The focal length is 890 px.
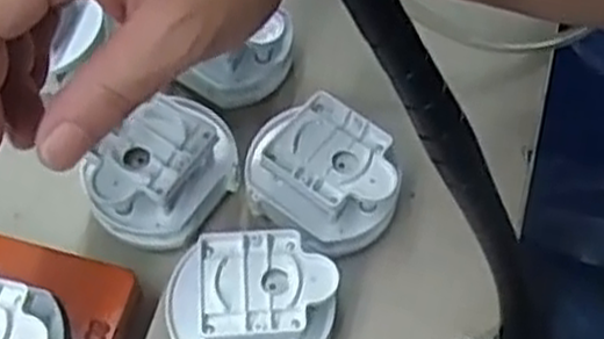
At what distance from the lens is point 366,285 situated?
40.9cm

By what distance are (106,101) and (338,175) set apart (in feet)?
0.413

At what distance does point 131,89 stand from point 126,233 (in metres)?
0.127

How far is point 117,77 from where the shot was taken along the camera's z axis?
285 mm

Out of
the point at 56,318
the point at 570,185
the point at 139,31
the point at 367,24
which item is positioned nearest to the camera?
the point at 367,24

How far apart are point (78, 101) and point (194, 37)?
42 millimetres

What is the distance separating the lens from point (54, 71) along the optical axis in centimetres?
43.2

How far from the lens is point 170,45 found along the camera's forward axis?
0.930ft

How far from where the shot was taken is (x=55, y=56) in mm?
434

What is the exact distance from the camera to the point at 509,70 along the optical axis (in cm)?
47.4

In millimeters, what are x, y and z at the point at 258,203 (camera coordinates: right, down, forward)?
(-20, 16, 405)

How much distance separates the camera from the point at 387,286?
407mm

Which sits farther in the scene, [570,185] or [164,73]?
[570,185]

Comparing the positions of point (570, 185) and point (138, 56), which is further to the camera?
point (570, 185)

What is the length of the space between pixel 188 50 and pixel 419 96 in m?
0.075

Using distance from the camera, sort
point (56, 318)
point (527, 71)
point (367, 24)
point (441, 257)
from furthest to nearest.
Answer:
point (527, 71) → point (441, 257) → point (56, 318) → point (367, 24)

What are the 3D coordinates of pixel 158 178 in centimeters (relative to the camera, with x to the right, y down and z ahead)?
(-6.1, 0.4, 38.2)

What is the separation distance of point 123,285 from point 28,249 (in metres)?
0.044

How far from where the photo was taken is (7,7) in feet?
0.883

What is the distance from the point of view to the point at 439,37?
44.1 centimetres

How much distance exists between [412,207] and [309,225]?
0.052m

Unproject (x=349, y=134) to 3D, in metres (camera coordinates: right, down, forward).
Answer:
(0.021, -0.016, 0.394)

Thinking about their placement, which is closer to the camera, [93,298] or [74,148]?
[74,148]
